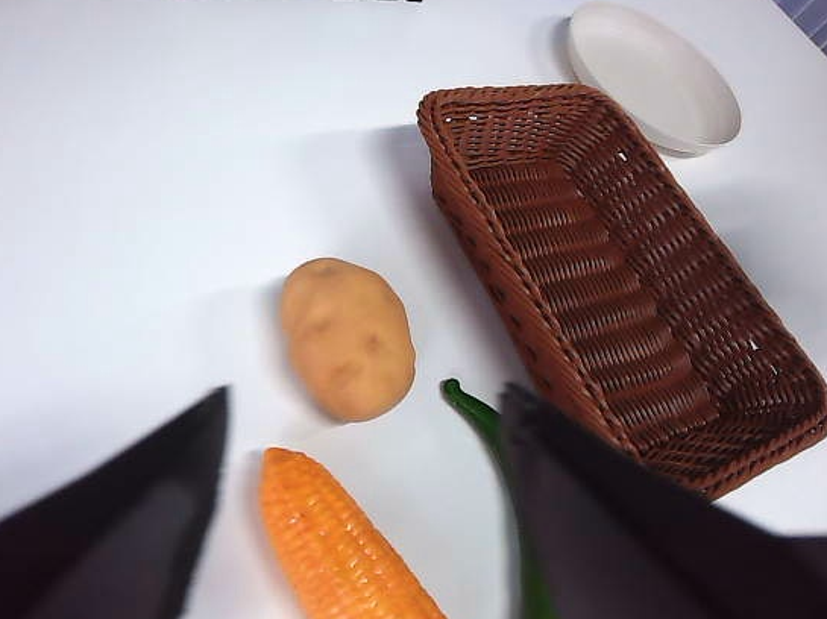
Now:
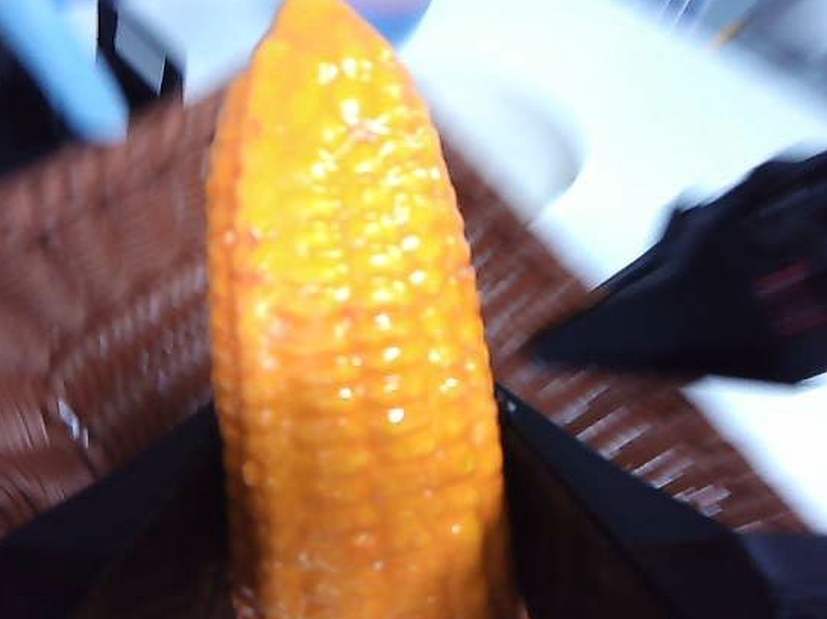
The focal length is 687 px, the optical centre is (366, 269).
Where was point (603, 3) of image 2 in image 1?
[763, 16]
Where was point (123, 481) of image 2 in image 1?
on the gripper
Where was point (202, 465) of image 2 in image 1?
on the gripper
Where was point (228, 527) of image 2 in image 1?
on the gripper
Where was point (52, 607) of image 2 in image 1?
on the gripper
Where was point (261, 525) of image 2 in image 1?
on the gripper
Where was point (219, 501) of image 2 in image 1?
on the gripper
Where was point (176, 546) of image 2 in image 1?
on the gripper
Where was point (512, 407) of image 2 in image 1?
on the gripper
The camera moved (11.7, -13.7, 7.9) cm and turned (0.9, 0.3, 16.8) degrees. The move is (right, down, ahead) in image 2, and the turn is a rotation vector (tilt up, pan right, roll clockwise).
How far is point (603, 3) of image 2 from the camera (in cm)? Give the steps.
Same point in image 1: (763, 16)
Lens distortion: small
With the camera's turn undone = (763, 16) rotated by (-0.9, -0.3, -16.8) degrees = (668, -73)
Shift in y = -73 - 3 = -76 px
Pixels from centre = -73 - 269 = -342 px
Depth = (focal length × move down - pixels from centre × move ahead) / shift = (687 × (-13.7) - (-342) × 7.9) / (-76) = (-9411.9 - (-2701.8)) / (-76) = -6710.1 / (-76) = 88.3 cm
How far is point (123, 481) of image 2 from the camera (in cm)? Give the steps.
Same point in image 1: it moves with the camera, so can't triangulate
Estimated depth ≈ 8.3 cm
